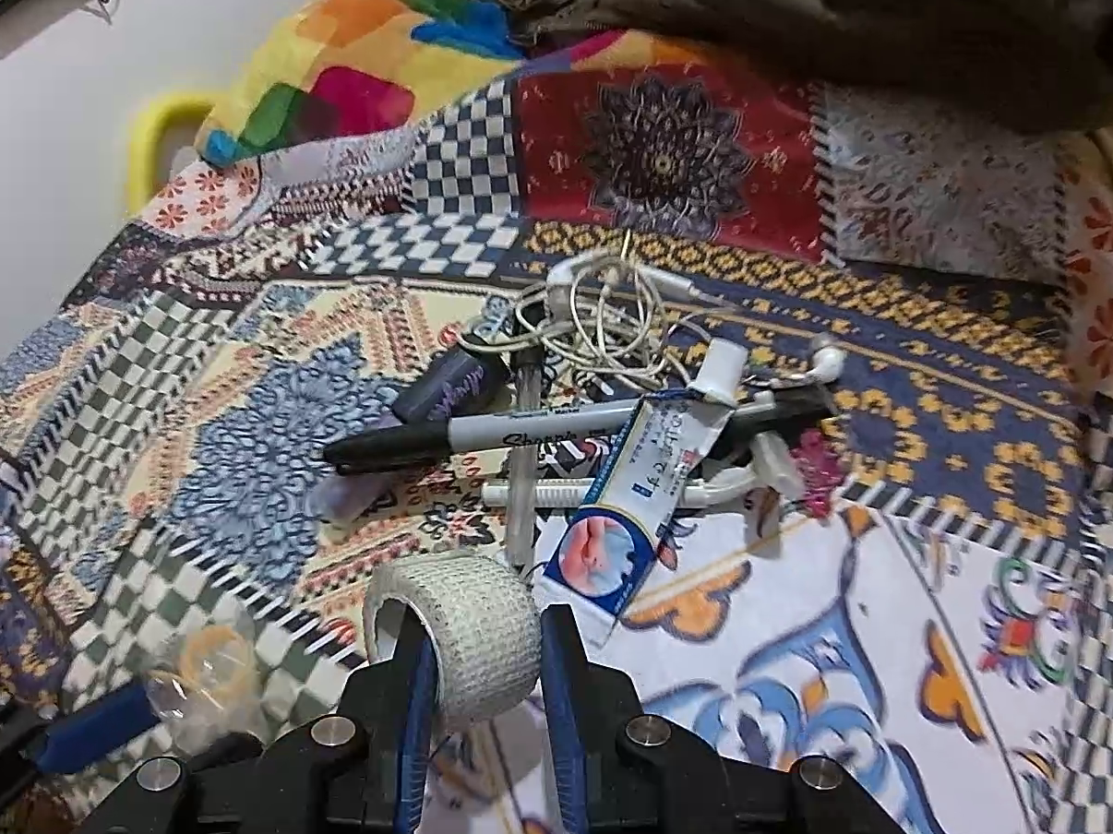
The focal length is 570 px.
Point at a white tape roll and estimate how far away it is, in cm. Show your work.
Pixel: (478, 615)
Edges: (441, 553), (464, 727)
Size in pixels = √((464 - 441)² + (727 - 553)²) = 176 px
Actual size ≈ 3.7 cm
Distance from the camera = focal length × actual size / size in pixels = 570 × 3.7 / 176 = 12.0 cm
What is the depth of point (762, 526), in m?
0.166
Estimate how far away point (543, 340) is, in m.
0.213
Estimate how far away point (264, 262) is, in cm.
36.9
